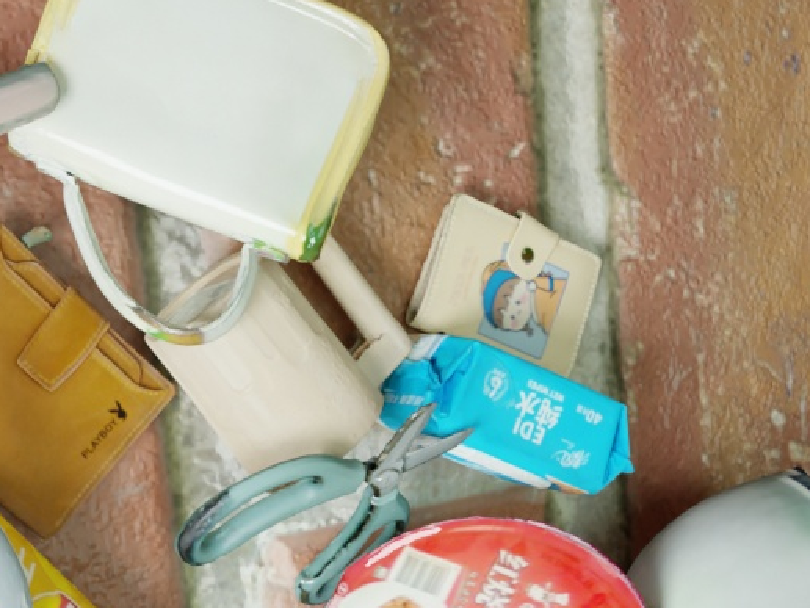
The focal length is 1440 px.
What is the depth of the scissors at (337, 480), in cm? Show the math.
Edges: (178, 551), (470, 431)
True span across the line of sight ~ 16.4 cm
Span in pixels = sqrt((470 - 178)**2 + (551 - 431)**2) = 316 px
Depth = focal length * true span / span in pixels = 1440 * 16.4 / 316 = 74.7 cm
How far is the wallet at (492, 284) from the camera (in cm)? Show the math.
Edges: (425, 260), (590, 311)
True span across the line of sight ~ 10.2 cm
Span in pixels = sqrt((590 - 425)**2 + (311 - 260)**2) = 173 px
Depth = focal length * true span / span in pixels = 1440 * 10.2 / 173 = 84.9 cm
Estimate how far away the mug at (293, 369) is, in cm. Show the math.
Edges: (221, 261), (357, 449)
True span across the line of sight ~ 12.3 cm
Span in pixels = sqrt((357 - 221)**2 + (449 - 261)**2) = 232 px
Depth = focal length * true span / span in pixels = 1440 * 12.3 / 232 = 76.3 cm
